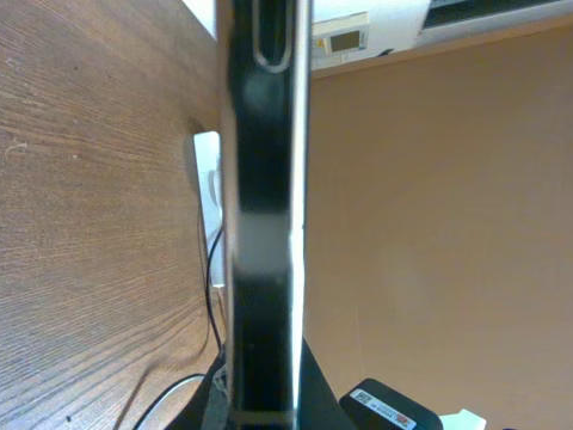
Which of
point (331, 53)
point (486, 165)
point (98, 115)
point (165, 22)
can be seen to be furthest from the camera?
point (486, 165)

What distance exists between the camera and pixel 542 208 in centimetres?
79.8

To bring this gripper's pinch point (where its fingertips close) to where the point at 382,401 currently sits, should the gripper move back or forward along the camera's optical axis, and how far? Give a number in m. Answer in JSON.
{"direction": "forward", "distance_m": 0.088}

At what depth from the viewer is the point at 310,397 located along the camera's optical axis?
0.06 m

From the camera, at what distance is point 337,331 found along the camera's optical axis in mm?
858

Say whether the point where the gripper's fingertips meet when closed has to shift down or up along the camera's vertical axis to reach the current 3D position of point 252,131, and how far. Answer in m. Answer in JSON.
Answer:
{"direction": "up", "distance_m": 0.045}

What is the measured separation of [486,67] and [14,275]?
907 millimetres

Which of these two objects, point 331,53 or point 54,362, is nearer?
point 54,362

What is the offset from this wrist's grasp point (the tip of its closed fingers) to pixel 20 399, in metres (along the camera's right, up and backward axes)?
(-0.143, -0.068, -0.112)

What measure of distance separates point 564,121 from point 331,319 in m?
0.63

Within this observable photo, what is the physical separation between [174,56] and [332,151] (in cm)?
46.3

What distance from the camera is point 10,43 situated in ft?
0.77

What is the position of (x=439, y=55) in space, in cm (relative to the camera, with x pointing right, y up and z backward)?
(33.1, 34.4, -84.3)

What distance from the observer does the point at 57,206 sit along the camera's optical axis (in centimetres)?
25.4

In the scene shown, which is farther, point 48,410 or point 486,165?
point 486,165

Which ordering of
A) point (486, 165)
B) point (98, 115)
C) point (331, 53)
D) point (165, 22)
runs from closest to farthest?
1. point (98, 115)
2. point (165, 22)
3. point (331, 53)
4. point (486, 165)

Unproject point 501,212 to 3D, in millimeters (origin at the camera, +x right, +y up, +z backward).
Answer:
(444, 6, -809)

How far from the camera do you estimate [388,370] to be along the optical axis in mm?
835

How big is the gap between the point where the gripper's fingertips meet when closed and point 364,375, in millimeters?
833

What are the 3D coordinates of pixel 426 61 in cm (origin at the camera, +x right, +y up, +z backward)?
(30.4, 33.3, -84.8)

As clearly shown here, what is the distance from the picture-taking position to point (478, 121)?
0.82 metres

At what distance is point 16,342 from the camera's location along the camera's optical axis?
8.24 inches

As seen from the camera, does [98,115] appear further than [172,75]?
No

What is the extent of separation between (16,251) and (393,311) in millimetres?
753

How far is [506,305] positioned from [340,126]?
51.1 cm

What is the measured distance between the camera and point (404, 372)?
2.723ft

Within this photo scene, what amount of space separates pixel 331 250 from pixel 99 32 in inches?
25.20
